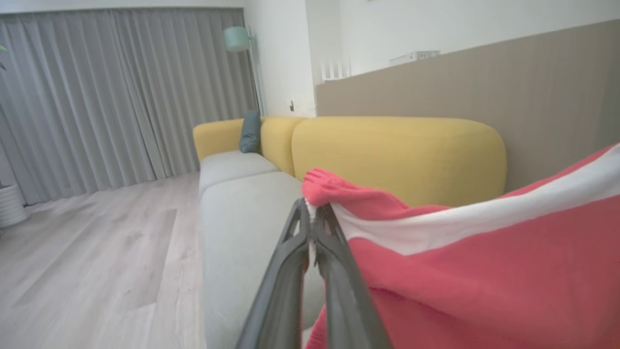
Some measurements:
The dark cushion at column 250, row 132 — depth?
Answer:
2.34 m
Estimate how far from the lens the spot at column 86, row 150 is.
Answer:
2.86 m
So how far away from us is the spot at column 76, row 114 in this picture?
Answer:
2.73 m
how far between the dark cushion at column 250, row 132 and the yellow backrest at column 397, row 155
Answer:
1.88 m
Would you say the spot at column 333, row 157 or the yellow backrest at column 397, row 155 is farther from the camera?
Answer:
the spot at column 333, row 157
